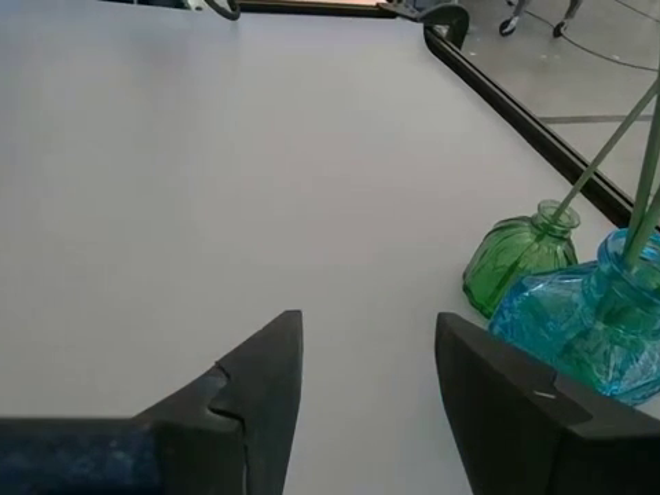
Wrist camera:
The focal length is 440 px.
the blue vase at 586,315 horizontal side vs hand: Right.
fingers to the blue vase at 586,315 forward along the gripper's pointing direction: 72 millimeters.
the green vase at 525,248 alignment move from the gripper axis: 114 millimeters right, then 42 millimeters down.
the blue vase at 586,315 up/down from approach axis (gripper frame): 38 millimeters down.
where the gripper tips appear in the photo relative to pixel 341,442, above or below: Above.
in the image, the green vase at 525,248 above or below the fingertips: Above.
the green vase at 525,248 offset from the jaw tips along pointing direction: 168 millimeters.
